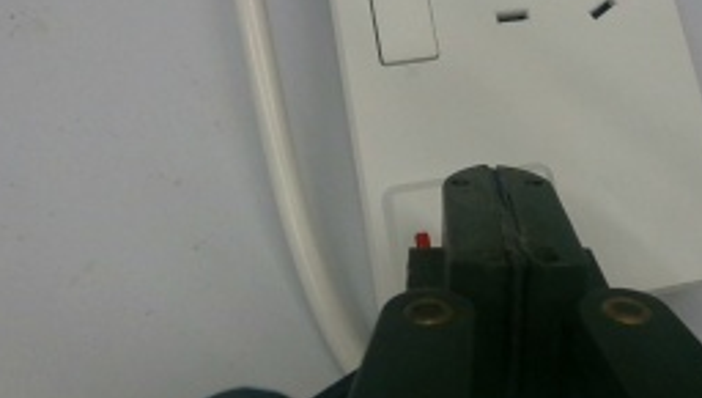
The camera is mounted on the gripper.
(1) the depth at the spot located at <401, 6>?
Solution: 13.9 cm
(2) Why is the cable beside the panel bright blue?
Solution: The cable isn't blue; it is white or cream.
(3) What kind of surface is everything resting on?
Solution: A plain light grey surface
(4) Which is closer to where the photo was taken from, the point at <20, 284> or the strip located at <547, 100>?
Solution: the strip located at <547, 100>
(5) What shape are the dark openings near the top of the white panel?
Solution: They are small, narrow rectangular slots.
(6) How far away from the viewer does the point at <577, 102> sit?
Solution: 13.3 cm
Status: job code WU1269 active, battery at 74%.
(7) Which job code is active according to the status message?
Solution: The active job code is WU1269.
(8) Order the point at <1, 358> and the point at <686, 256> by distance to the camera: which is closest?
Solution: the point at <686, 256>
